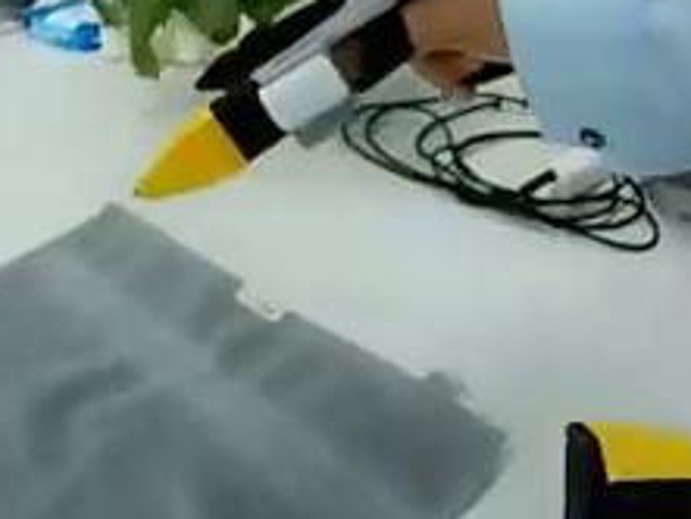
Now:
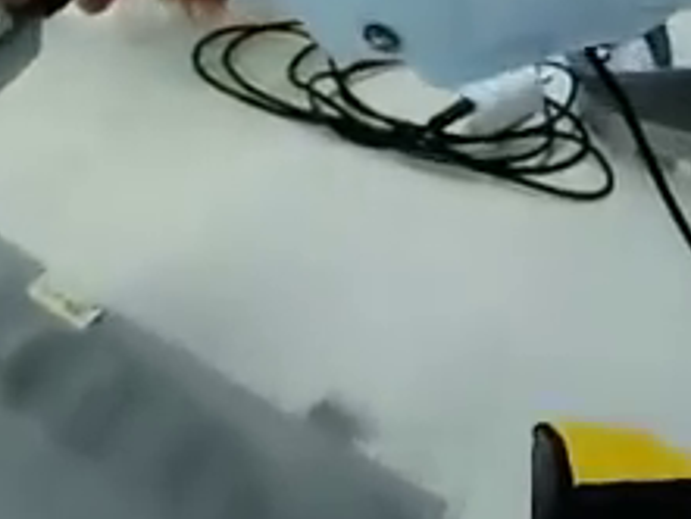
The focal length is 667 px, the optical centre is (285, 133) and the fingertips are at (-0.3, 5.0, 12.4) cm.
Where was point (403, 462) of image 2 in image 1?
[485, 409]
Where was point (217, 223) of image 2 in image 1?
[366, 256]
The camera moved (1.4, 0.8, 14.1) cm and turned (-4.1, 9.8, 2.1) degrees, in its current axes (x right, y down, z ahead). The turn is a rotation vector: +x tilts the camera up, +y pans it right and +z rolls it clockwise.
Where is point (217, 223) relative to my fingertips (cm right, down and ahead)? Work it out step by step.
In image 1: (366, 256)
Lens distortion: too large to triangulate
Estimated depth ≈ 32.9 cm
Right of the camera = (x - centre x) · depth / focal length = (217 - 285) · 32.9 / 667 = -3.4 cm
Down from the camera = (y - centre y) · depth / focal length = (223 - 133) · 32.9 / 667 = 4.4 cm
From the fingertips = (right, down, depth) - fingertips = (-3.4, 4.4, 32.9) - (-0.3, 5.0, 12.4) = (-3.1, -0.6, 20.5) cm
If I closed now, would that point be between the fingertips? no
